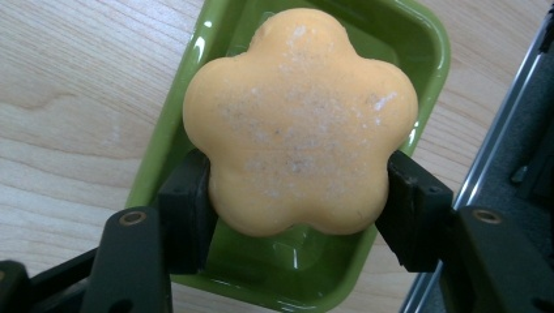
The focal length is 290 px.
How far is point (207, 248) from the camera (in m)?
0.079
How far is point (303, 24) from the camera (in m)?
0.069
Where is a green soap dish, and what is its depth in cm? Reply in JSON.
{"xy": [288, 271], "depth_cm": 13.0}
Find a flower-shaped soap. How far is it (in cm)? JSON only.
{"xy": [301, 108], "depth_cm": 7.0}
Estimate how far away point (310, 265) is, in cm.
12.9
